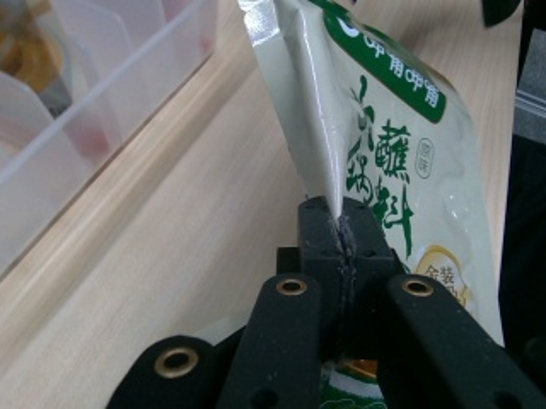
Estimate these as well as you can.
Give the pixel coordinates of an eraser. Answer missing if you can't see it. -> missing
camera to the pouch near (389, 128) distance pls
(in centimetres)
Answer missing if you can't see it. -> 12.6 cm
